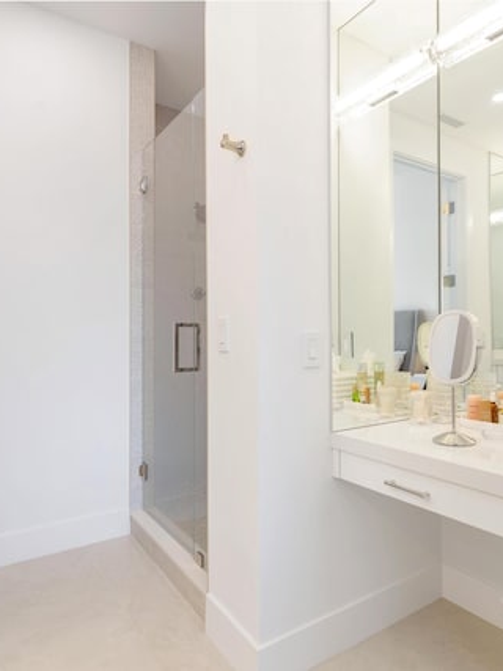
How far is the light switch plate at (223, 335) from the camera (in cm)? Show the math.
Opposite edges: (222, 316), (222, 354)
True size ≈ 13.8 cm
Size in the image = 354 − 316 = 38 px
Focal length ≈ 460 px
Depth = focal length × true size ÷ size in the image = 460 × 13.8 ÷ 38 = 167.1 cm
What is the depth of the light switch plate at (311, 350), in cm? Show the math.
Opposite edges: (312, 332), (312, 369)
True size ≈ 13.4 cm
Size in the image = 369 − 332 = 37 px
Depth = focal length × true size ÷ size in the image = 460 × 13.4 ÷ 37 = 166.6 cm
